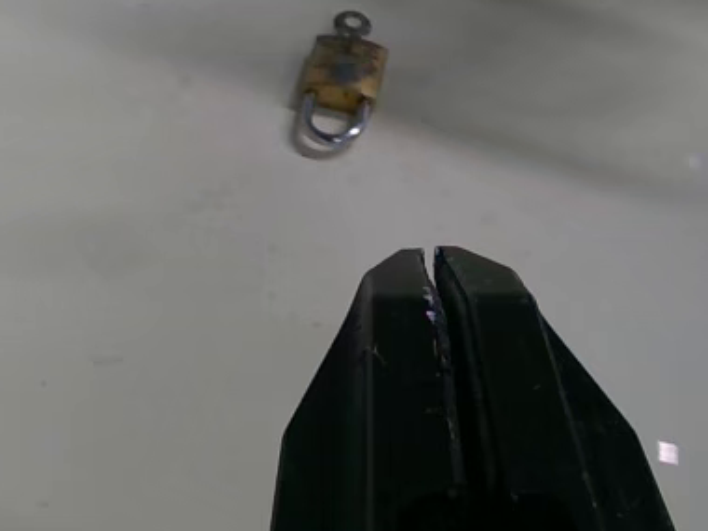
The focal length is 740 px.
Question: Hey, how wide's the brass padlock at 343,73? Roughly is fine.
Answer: 2 centimetres

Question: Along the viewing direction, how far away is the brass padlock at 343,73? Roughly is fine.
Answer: 22 centimetres

